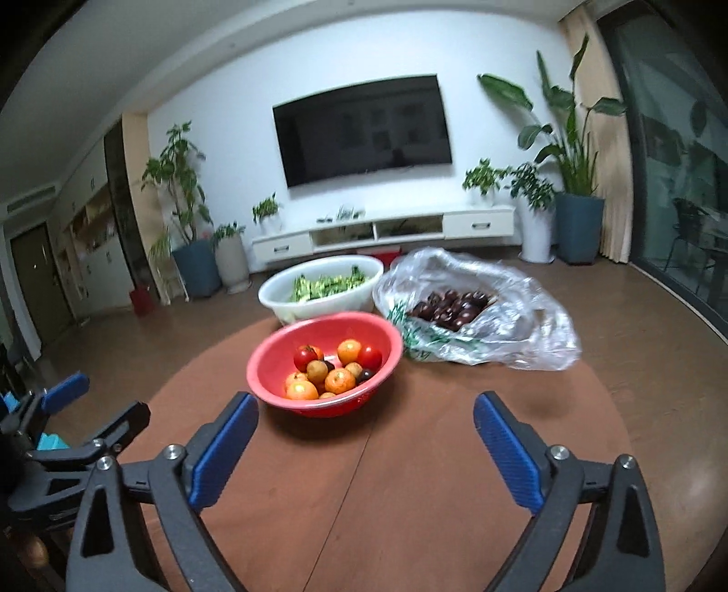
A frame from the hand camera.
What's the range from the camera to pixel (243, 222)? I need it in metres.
2.26 m.

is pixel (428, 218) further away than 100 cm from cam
Yes.

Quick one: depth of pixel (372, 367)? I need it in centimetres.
36 cm.

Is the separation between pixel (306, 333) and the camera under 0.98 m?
Yes.

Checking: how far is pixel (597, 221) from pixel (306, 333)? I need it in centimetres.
219 cm.

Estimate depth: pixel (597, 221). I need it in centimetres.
143 cm.

